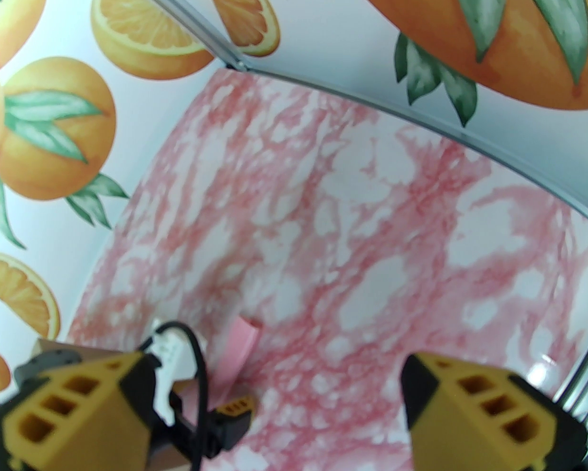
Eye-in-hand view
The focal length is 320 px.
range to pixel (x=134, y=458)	6.7 centimeters
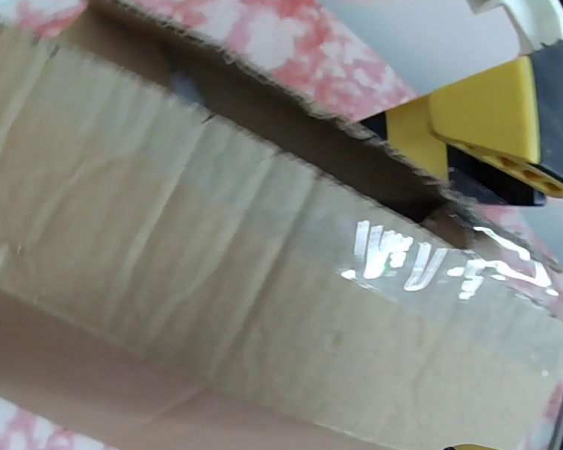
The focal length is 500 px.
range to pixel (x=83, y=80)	11.0 centimeters
